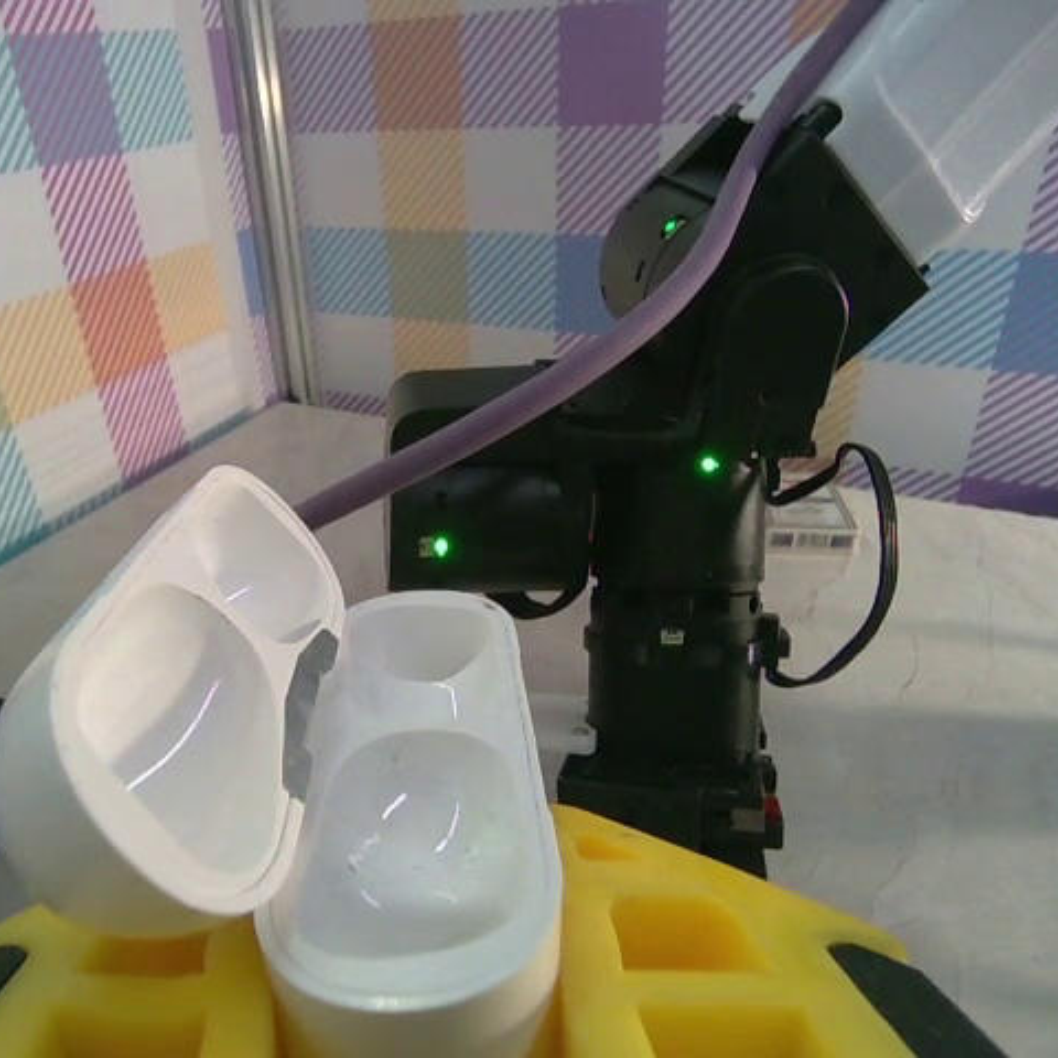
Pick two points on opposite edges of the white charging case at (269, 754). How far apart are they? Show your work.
Actual size ~ 3.8 cm
Edges: (60, 632), (558, 924)
Size in pixels = sqrt((558 - 60)**2 + (924 - 632)**2) = 577 px
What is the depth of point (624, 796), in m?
0.26
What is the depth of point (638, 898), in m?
0.07
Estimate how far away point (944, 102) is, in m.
0.21
